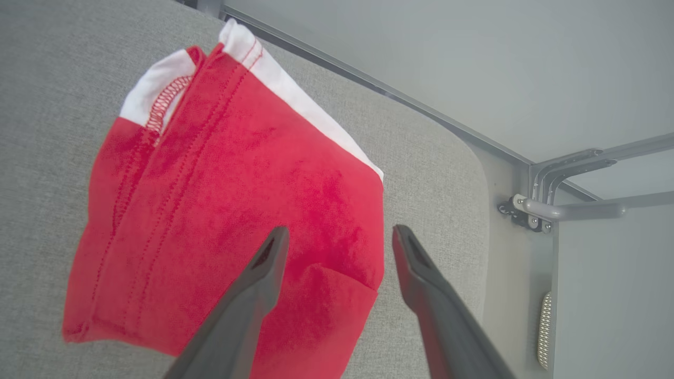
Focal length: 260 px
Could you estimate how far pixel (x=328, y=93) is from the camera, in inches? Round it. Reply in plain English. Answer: From the viewpoint of this photo, pixel (x=328, y=93) is 10 in away.
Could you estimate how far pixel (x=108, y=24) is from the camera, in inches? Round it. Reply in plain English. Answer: From the viewpoint of this photo, pixel (x=108, y=24) is 7 in away.
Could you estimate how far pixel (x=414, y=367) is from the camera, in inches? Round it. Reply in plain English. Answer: From the viewpoint of this photo, pixel (x=414, y=367) is 9 in away.
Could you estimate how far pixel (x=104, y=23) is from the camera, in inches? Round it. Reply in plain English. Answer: From the viewpoint of this photo, pixel (x=104, y=23) is 7 in away.
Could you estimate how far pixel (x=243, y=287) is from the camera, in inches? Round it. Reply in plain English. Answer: From the viewpoint of this photo, pixel (x=243, y=287) is 3 in away.
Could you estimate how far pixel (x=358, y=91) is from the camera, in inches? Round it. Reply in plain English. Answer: From the viewpoint of this photo, pixel (x=358, y=91) is 10 in away.
